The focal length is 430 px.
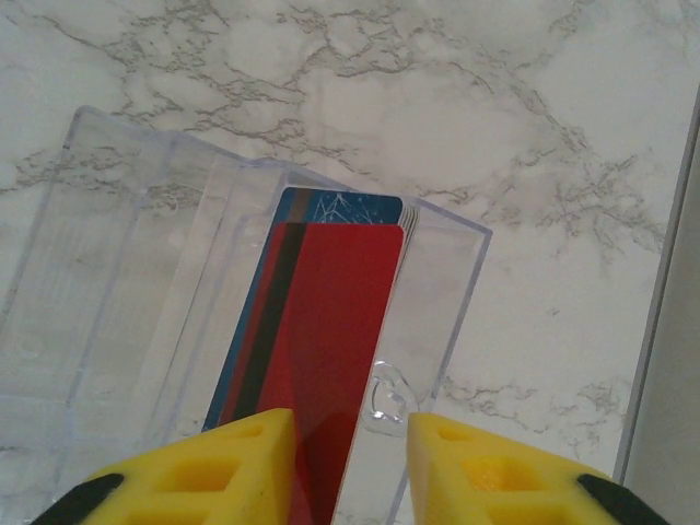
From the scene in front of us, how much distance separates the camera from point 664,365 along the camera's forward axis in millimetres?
369

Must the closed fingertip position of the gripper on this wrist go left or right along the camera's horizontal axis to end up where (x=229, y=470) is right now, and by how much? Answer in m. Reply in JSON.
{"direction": "left", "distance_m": 0.020}

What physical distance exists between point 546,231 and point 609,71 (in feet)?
0.350

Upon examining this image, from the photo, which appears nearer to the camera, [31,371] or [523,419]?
[31,371]

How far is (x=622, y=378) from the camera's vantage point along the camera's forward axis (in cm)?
31.1

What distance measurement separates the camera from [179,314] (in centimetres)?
16.9

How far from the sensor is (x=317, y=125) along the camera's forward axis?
0.601 ft

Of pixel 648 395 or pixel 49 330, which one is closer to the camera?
pixel 49 330

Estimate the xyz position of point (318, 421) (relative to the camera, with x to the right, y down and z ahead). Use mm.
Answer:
(-6, 32, 90)

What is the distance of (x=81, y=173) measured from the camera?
0.148 m

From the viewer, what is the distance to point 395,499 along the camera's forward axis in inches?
9.11

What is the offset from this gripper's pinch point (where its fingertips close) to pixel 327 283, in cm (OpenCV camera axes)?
(-0.6, -3.2, 0.4)

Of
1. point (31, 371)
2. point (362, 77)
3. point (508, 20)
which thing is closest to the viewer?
point (31, 371)

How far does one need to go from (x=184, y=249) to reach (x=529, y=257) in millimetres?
190

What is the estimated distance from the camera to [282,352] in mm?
103

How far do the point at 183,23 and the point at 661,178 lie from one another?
0.315 m

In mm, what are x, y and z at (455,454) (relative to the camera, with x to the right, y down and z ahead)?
(17, 31, 70)

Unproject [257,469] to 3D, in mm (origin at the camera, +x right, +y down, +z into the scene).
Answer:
(-14, 31, 65)

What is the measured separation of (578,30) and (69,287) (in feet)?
0.935

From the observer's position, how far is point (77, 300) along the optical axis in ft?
0.502

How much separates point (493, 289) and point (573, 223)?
0.073 meters

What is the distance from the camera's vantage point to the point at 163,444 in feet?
0.569

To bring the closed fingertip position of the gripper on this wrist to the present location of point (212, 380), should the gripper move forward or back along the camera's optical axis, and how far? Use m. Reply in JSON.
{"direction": "forward", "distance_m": 0.085}

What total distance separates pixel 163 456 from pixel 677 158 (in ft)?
1.212

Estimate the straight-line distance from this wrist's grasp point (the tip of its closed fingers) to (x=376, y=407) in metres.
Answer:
0.130

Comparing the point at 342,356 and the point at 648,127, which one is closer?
the point at 342,356

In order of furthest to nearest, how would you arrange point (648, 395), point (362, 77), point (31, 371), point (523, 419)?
point (648, 395), point (523, 419), point (362, 77), point (31, 371)
